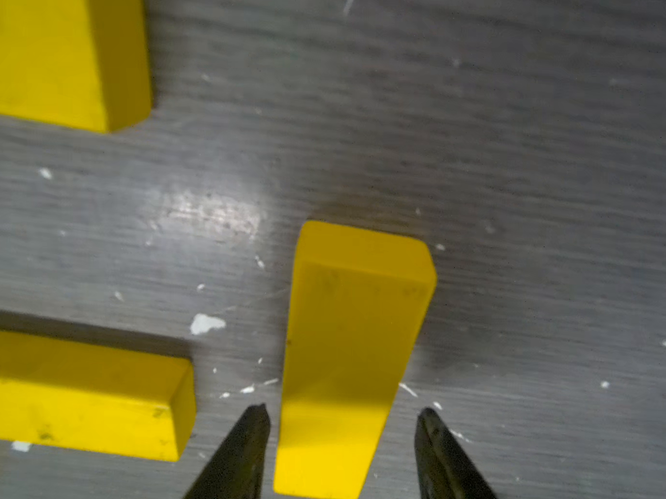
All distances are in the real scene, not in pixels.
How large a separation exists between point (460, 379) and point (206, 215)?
85mm

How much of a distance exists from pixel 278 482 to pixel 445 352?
63 millimetres

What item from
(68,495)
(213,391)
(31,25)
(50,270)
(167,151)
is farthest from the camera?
(68,495)

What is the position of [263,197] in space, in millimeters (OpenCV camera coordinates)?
(-16, -11, 75)

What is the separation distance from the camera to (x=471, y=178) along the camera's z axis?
0.222ft

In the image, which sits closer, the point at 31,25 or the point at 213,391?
the point at 31,25

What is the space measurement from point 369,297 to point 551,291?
50mm

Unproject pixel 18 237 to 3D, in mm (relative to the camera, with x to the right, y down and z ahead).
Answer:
(-78, -3, 86)

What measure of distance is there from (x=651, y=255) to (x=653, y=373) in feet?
0.137

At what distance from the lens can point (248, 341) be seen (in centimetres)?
9.8

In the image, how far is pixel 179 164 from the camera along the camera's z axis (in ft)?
0.237

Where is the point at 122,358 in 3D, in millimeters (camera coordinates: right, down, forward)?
(-62, 30, 103)

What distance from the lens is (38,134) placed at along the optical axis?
7.2 centimetres

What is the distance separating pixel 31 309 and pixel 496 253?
12.8cm

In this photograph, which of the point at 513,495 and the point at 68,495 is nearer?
the point at 513,495

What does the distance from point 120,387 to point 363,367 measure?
69 mm

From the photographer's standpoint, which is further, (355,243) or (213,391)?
(213,391)

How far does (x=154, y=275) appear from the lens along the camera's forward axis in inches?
3.50

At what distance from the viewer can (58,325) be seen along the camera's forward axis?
0.102 meters

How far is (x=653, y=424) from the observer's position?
102 mm

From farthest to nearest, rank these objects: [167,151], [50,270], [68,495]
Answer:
1. [68,495]
2. [50,270]
3. [167,151]

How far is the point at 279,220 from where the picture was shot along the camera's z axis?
77mm

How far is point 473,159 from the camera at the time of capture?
66mm
